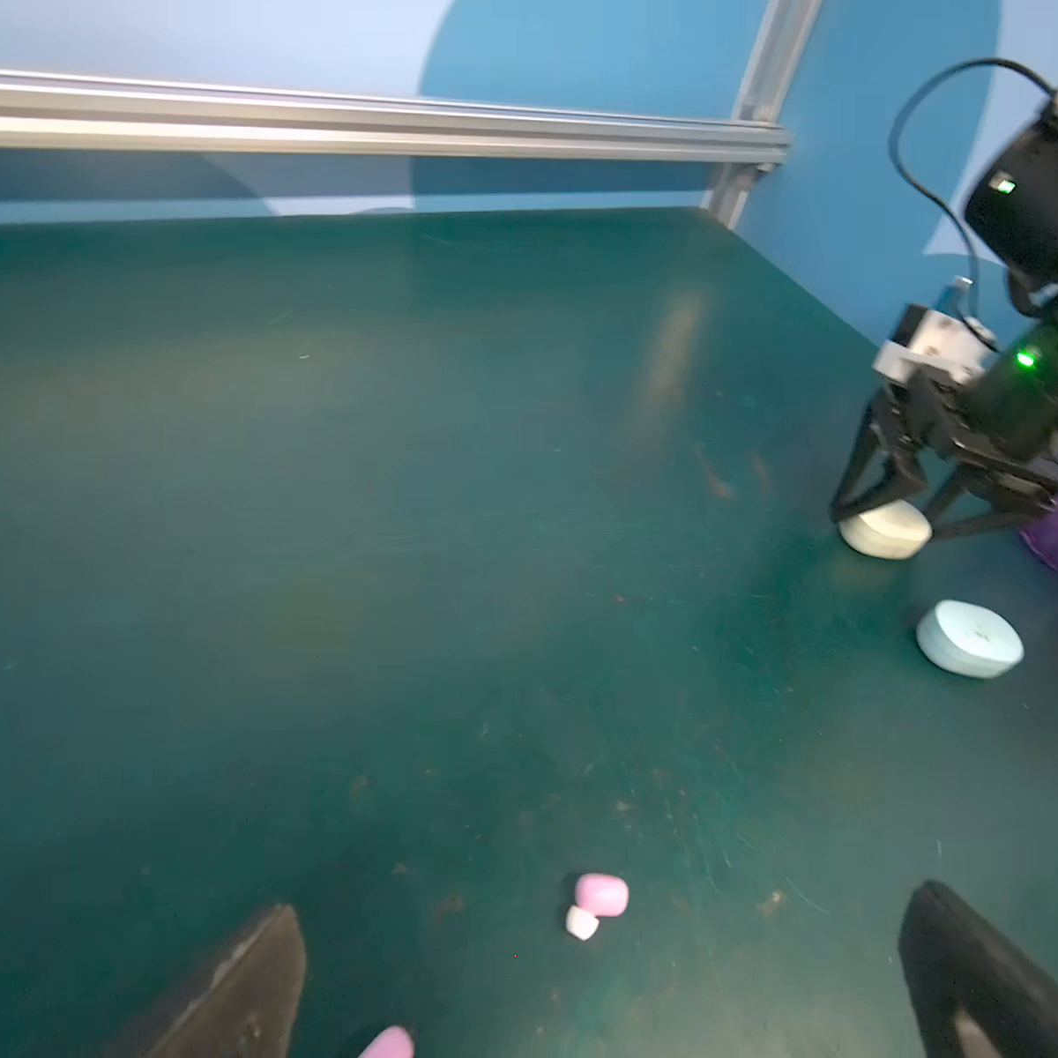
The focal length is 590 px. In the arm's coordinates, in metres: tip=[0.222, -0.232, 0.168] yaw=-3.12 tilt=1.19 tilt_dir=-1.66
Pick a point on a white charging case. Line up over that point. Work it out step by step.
White charging case: pixel (886, 532)
Where the gripper would land: (468, 1048)
Error right in the image: about 0.251 m
Error up in the image: about 0.270 m
Image right, in the arm's axes = (cos(yaw), sin(yaw)) = (cos(-3.12), sin(-3.12)) = (-1.000, -0.022)
Image up, in the arm's axes = (-sin(yaw), cos(yaw)) = (0.022, -1.000)
Move = error right * image right + error up * image up = 0.251 * (-1.000, -0.022) + 0.270 * (0.022, -1.000) = (-0.245, -0.276) m
Target = tip + move = (0.222, -0.232) + (-0.245, -0.276) = (-0.023, -0.508) m
Length of the move = sqrt((-0.245)^2 + (-0.276)^2) = 0.369 m
Lined up before moving (within 0.02 m)? 0.369 >= 0.02, so no
